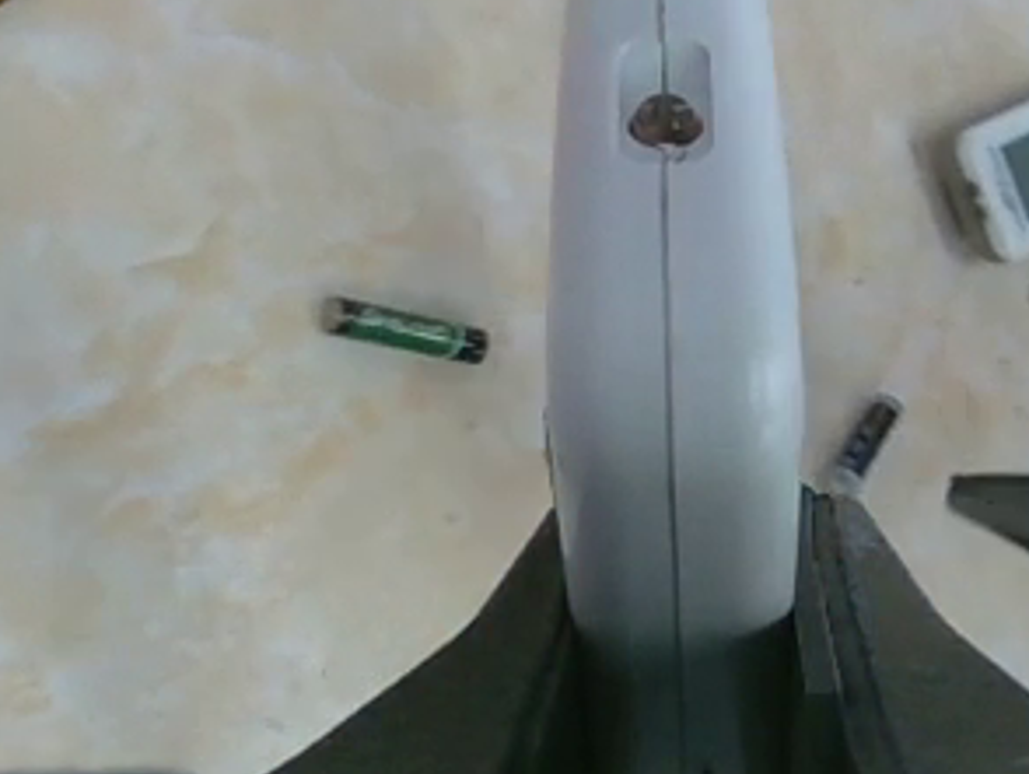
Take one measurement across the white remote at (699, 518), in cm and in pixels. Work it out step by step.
Real size: about 1.6 cm
Edge pixels: (558, 518), (796, 518)
Apparent size = 796 - 558 = 238 px
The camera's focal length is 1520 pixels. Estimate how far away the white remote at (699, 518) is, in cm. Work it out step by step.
Distance = focal length * real size / apparent size = 1520 * 1.6 / 238 = 10.2 cm
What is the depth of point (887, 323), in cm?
51.3
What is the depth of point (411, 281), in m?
0.402
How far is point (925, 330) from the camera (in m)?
0.524
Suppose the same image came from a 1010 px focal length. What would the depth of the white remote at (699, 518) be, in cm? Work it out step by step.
Distance = focal length * real size / apparent size = 1010 * 1.6 / 238 = 6.8 cm
